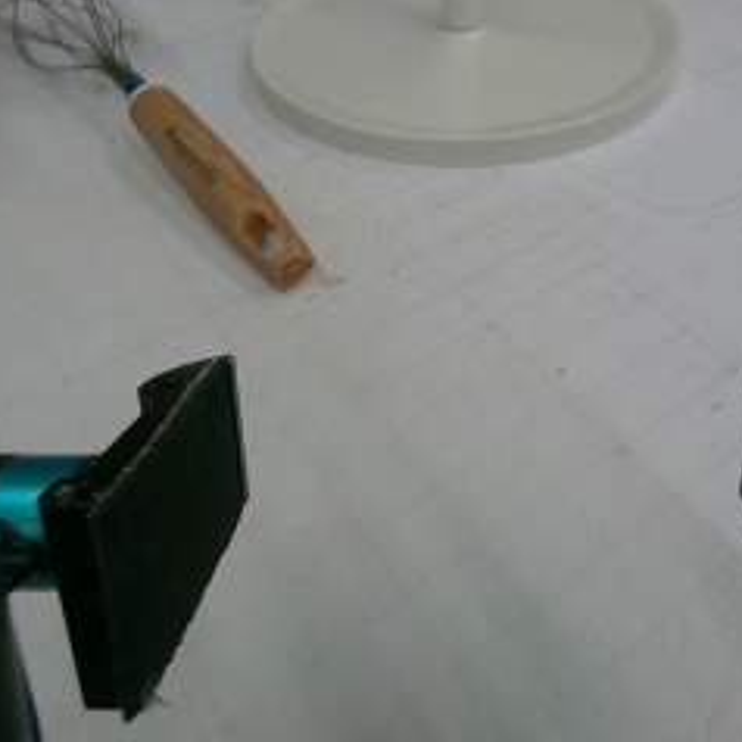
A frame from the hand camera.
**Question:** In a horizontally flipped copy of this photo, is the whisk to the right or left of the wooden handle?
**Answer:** right

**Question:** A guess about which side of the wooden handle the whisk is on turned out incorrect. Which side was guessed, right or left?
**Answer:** right

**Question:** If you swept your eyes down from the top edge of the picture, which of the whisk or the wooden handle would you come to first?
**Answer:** the whisk

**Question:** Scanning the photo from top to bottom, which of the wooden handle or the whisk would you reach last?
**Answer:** the wooden handle

